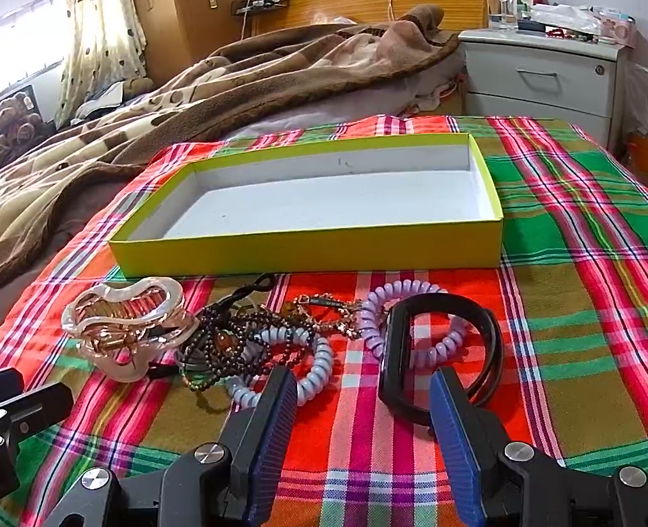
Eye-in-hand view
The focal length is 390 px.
### How far into the scene is the gray nightstand located at (542,74), counting from the camera? Give it in m. A rough figure will do.
0.74m

### Which one is closer to the lens, the black headband located at (443,355) or the flat yellow box located at (312,250), in this image?
the black headband

### Of the spot at (309,387) and the spot at (149,186), which sits deeper in the scene?
the spot at (149,186)

### Between the spot at (149,186) and the black headband located at (443,355), how far is it? Give it in m. A rough figure will do.
0.39m

### What's the distance to the spot at (436,18) from the camera position? Give it in m. A rough figure will do.
0.96m

